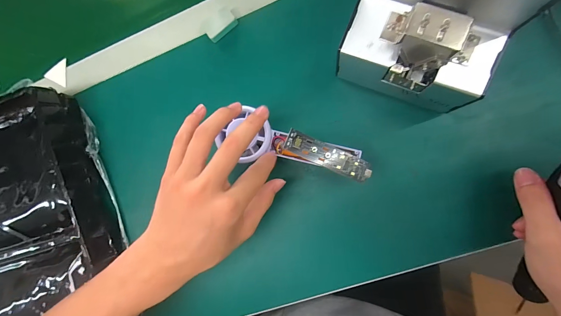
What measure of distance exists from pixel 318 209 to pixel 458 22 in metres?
0.223

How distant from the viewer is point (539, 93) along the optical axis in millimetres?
290

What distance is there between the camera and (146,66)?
0.367 meters

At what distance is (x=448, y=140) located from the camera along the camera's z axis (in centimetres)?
30.3

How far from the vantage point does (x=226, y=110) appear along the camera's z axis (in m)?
0.242

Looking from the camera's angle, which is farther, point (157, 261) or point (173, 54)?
point (173, 54)

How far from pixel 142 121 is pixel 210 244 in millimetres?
238

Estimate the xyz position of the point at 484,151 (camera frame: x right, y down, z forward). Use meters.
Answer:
(0.219, -0.007, 0.299)

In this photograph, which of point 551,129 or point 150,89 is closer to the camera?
point 551,129

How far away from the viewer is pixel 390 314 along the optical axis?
36.5 cm

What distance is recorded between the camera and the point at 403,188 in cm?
31.1

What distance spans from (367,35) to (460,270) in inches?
31.91

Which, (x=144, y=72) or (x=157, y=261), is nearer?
(x=157, y=261)

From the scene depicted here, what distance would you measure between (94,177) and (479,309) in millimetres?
856

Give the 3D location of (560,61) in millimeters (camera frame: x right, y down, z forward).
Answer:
(285, -98, 285)

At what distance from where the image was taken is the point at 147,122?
0.379 metres

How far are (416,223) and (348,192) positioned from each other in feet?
0.261

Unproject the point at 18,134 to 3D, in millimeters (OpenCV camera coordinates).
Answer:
(-338, -30, 350)

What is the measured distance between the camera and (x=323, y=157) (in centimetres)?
27.8

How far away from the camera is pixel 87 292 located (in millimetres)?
244

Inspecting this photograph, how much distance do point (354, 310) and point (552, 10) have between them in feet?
1.322

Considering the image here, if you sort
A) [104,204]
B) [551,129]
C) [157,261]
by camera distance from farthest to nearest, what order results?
[104,204] → [551,129] → [157,261]

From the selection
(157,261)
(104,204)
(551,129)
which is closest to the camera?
(157,261)
